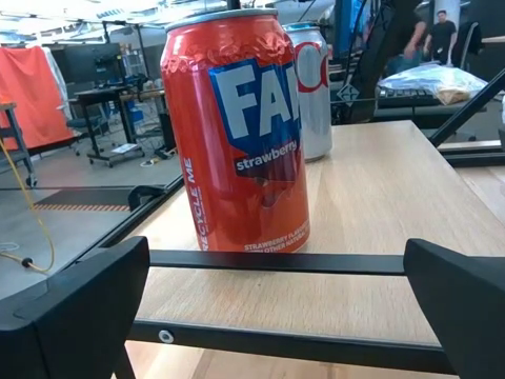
If the robot picked up the red can at (228,70), which horizontal direction would it need to carry it to reach the silver can at (310,47)?
right

Does sliding the silver can at (310,47) across to the red can at (228,70) bring it closer to the camera or take it farther from the camera?
closer

Quick question: up or down in the image to get the gripper closer to the silver can at (310,47)?
up

Which vertical direction in the frame moves the gripper away from the red can at (228,70)?
down

